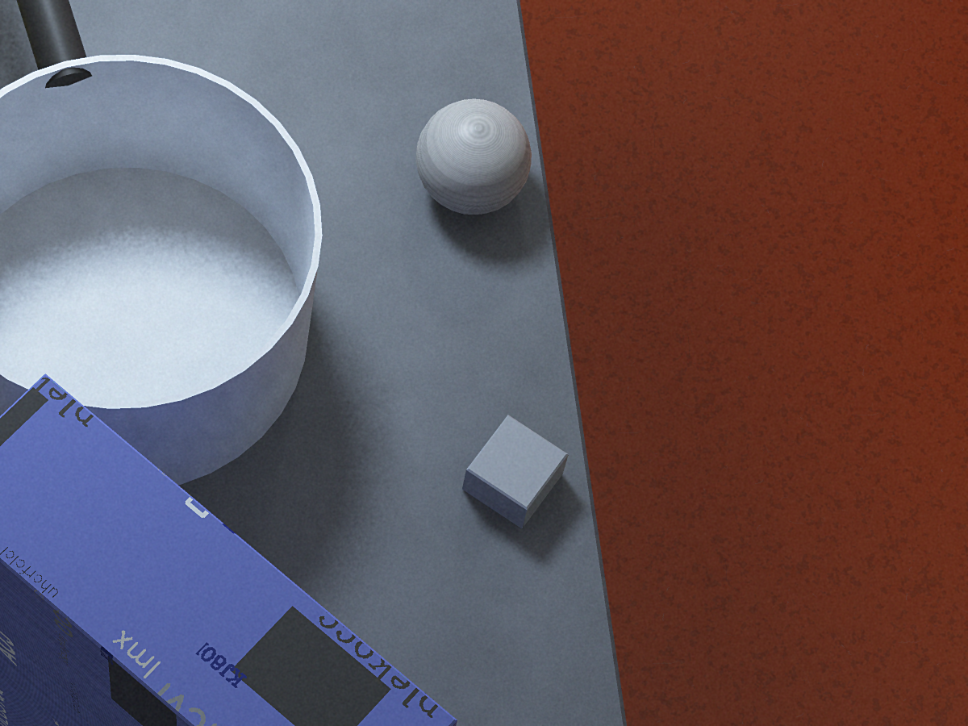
please estimate depth for the ball at x=473, y=156
=> 1.3 m
please estimate depth for the point at x=208, y=323
=> 1.3 m
please estimate depth for the point at x=175, y=156
=> 1.3 m
please estimate depth for the point at x=259, y=340
=> 1.3 m
please estimate depth for the block at x=515, y=471
=> 1.3 m
please estimate depth for the point at x=23, y=296
=> 1.3 m
